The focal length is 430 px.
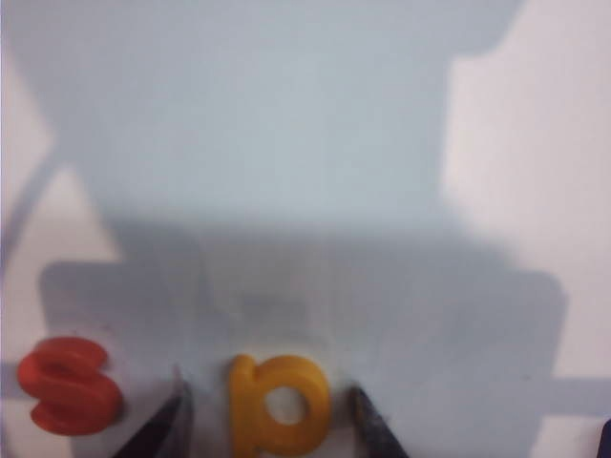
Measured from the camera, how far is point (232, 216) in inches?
3.42

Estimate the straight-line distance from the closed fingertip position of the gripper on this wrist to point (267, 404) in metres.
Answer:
0.005

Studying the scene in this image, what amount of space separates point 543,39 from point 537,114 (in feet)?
0.041

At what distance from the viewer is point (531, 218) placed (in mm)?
85

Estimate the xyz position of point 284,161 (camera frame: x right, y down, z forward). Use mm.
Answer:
(-5, -13, 83)

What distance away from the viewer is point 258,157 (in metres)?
0.083

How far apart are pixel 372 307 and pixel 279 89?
1.89 inches

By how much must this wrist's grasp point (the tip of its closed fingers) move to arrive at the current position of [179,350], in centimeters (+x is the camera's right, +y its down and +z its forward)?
(-2.0, -1.0, 0.1)

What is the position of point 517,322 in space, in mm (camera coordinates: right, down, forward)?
(44, 20, 92)

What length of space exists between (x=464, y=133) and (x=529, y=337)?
46mm

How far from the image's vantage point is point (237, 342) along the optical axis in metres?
0.096

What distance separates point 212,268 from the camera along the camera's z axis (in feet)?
0.297

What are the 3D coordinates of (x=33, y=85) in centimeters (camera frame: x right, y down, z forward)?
(-5.1, -2.6, 8.0)

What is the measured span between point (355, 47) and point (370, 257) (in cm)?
4.0

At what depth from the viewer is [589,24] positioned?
0.074 metres

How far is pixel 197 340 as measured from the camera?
3.78 inches

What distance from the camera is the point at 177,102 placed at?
81 millimetres

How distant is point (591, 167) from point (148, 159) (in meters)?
0.084

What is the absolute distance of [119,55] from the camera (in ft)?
0.257

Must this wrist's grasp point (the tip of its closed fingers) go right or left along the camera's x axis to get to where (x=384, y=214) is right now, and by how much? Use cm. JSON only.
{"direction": "right", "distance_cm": 2.3}
